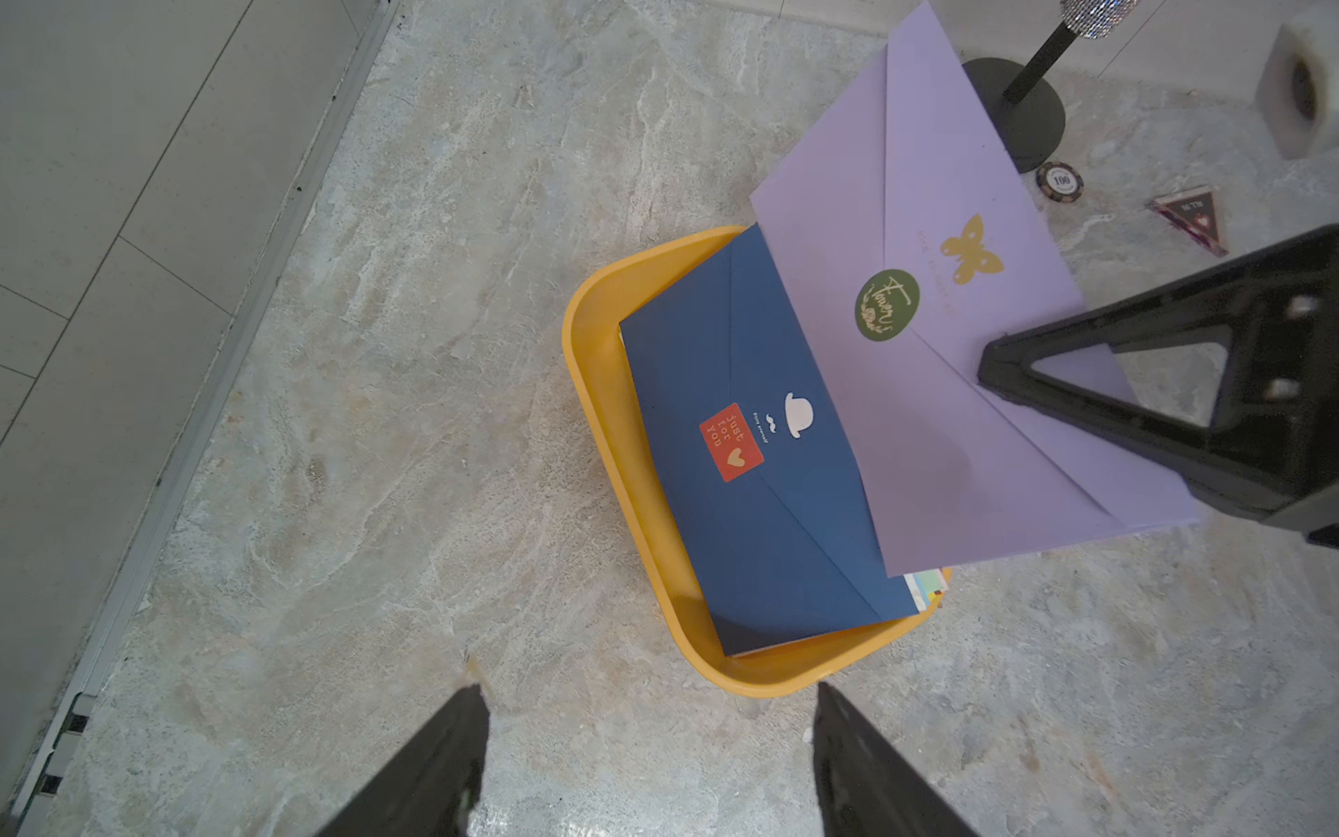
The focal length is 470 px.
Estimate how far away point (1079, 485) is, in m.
0.17
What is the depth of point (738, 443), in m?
0.28
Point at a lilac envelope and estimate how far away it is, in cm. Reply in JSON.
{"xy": [895, 190], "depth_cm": 20.8}
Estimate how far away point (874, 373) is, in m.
0.22
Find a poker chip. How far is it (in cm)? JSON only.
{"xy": [1057, 178], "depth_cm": 40.7}
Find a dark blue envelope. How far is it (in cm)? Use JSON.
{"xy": [778, 530], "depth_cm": 26.4}
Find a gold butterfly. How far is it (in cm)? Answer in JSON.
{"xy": [973, 257], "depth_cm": 19.1}
